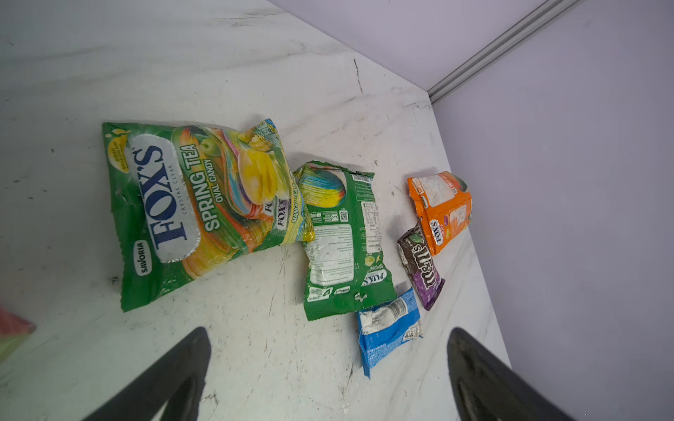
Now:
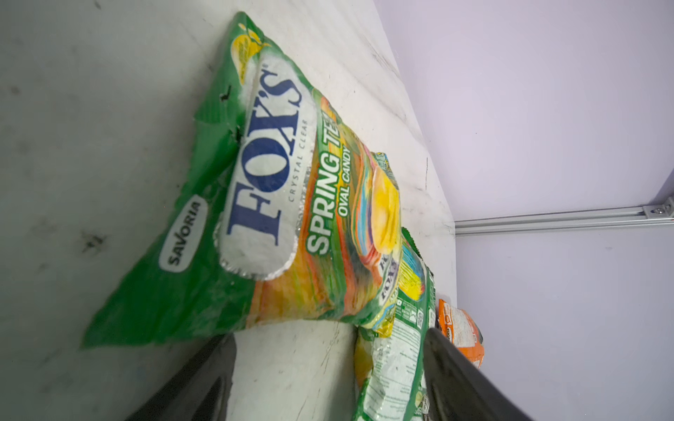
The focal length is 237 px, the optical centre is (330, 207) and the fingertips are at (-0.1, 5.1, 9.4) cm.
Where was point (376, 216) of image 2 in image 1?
[248, 185]
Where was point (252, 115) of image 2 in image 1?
[140, 185]
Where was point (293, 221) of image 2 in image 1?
[191, 222]
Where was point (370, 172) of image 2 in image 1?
[234, 159]
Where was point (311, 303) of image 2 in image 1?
[220, 254]
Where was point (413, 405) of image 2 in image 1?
[363, 266]
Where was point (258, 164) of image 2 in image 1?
[156, 208]
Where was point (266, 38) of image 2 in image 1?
[126, 125]
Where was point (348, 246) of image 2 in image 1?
[232, 215]
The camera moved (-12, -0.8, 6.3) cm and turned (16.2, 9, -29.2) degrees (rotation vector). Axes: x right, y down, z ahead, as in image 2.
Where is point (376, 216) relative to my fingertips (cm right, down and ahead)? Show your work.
Match in image 1: (248, 185)
Lens distortion: small
Without the rotation = (248, 185) rotated by (-16.2, -9, 29.2) degrees = (212, 201)
Disparity in x = 212 − 376 = -164 px
Pixels from centre = 212 − 330 = -118 px
Depth = (focal length × move right − pixels from centre × move ahead) ÷ disparity = (237 × (-12) − (-118) × 6.3) ÷ (-164) = (-2844 − (-743.4)) ÷ (-164) = -2100.6 ÷ (-164) = 12.8 cm
Right of the camera = (x − centre x) × depth ÷ focal length = (376 − 330) × 12.8 ÷ 237 = 2.5 cm
Down from the camera = (y − centre y) × depth ÷ focal length = (216 − 207) × 12.8 ÷ 237 = 0.5 cm
Offset = (right, down, depth) − fingertips = (2.5, 0.5, 12.8) − (-0.1, 5.1, 9.4) = (2.6, -4.6, 3.4) cm
Would closing now pinch that exact spot? no
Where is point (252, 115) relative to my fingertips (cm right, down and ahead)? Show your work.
Match in image 1: (140, 185)
Lens distortion: small
Without the rotation = (140, 185) rotated by (-16.2, -9, 29.2) degrees = (106, 142)
Disparity in x = 106 − 252 = -146 px
Pixels from centre = 106 − 330 = -224 px
Depth = (focal length × move right − pixels from centre × move ahead) ÷ disparity = (237 × (-12) − (-224) × 6.3) ÷ (-146) = (-2844 − (-1411.2)) ÷ (-146) = -1432.8 ÷ (-146) = 9.8 cm
Right of the camera ≈ -3.2 cm
Down from the camera ≈ -3.5 cm
Offset = (right, down, depth) − fingertips = (-3.2, -3.5, 9.8) − (-0.1, 5.1, 9.4) = (-3.1, -8.6, 0.4) cm
Would closing now pinch that exact spot? no
